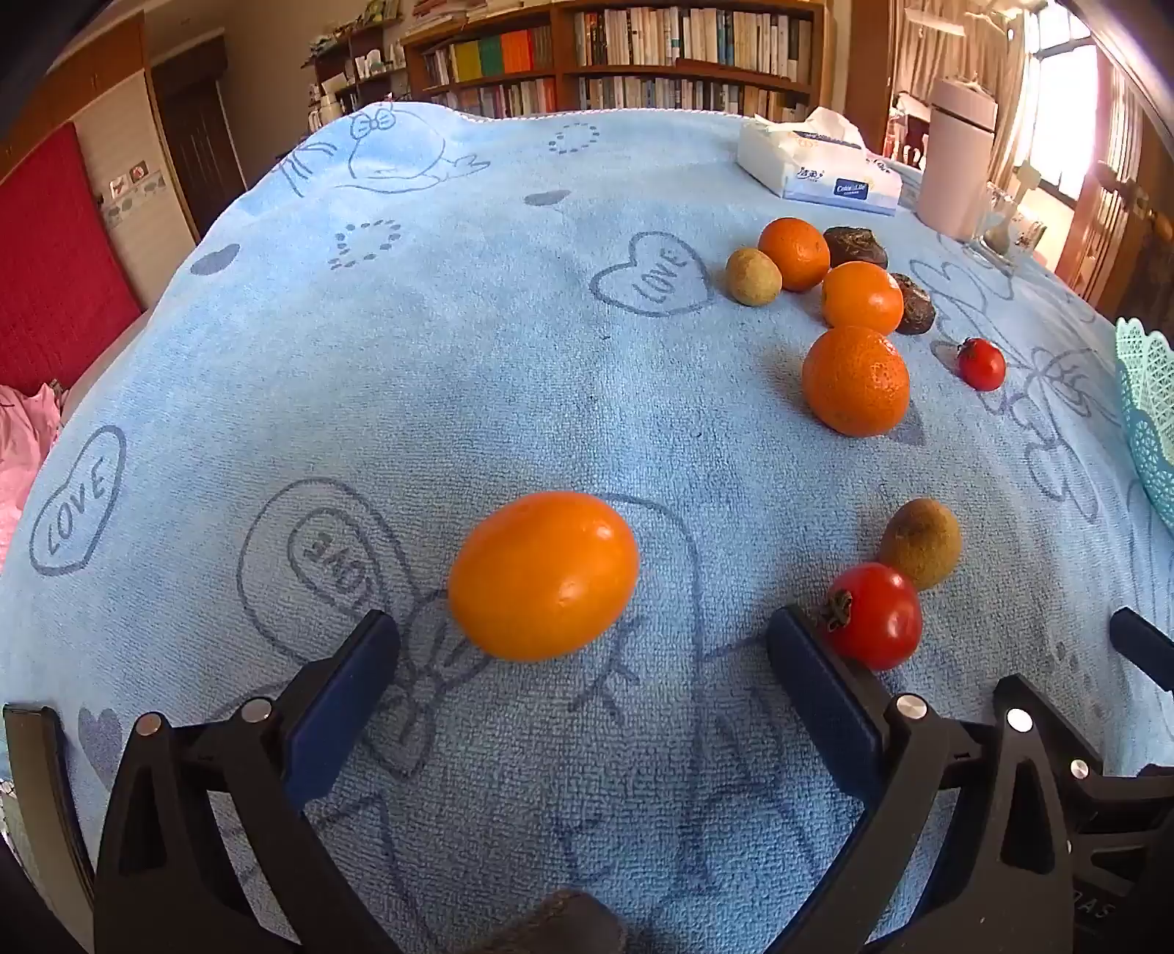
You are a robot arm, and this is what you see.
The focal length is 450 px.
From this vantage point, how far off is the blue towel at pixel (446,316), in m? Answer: 0.189m
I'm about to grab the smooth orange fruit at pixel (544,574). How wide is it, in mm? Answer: 43mm
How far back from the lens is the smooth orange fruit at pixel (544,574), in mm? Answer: 88mm
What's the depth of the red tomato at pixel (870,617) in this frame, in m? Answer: 0.087m
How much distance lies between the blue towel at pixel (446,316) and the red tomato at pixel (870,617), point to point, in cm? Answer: 19.6cm
